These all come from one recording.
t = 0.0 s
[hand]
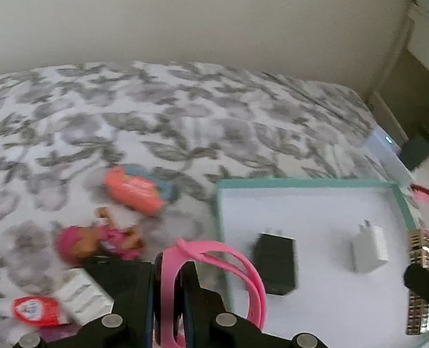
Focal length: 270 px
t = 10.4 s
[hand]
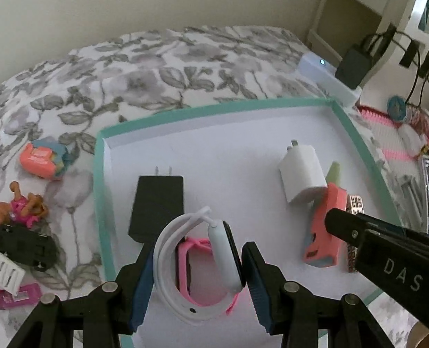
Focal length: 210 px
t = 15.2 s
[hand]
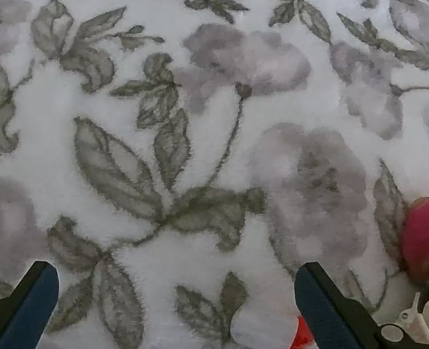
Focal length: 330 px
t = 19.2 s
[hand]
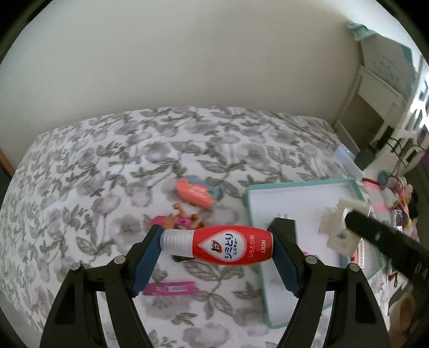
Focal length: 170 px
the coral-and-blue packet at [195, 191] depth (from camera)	268 mm.
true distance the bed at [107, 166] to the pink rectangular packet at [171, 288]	288 mm.
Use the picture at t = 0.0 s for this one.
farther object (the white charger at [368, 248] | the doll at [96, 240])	The white charger.
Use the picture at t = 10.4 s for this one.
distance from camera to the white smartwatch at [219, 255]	99 mm.
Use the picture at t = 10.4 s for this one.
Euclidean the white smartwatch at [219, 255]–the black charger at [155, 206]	74 mm.
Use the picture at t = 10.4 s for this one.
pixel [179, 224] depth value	114 mm.
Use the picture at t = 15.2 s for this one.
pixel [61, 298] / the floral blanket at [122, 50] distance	123 mm.
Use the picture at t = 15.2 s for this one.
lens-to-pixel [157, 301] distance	126 mm.
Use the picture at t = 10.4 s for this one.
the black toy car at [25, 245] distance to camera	129 mm.
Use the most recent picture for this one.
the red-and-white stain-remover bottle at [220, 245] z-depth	96 mm.
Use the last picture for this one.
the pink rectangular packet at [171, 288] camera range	192 mm.
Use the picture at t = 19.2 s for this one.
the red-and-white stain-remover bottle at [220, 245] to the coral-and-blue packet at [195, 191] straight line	177 mm.
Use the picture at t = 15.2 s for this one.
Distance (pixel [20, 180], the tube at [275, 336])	128 mm.
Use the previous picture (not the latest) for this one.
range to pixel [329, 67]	175 mm.
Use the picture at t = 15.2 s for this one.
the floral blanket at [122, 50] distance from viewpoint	156 mm.
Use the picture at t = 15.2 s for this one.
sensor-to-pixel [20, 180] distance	130 mm.
